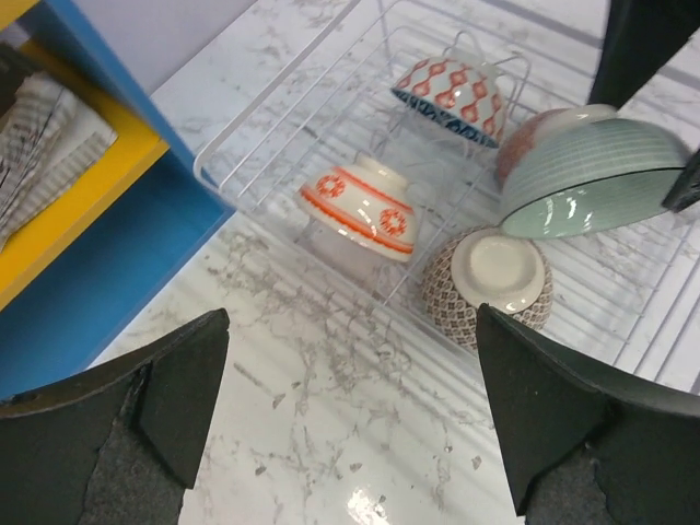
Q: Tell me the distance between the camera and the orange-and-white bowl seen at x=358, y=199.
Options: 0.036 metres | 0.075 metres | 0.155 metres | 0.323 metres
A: 0.323 metres
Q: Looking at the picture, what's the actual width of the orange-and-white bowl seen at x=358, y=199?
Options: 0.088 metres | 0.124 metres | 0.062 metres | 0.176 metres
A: 0.088 metres
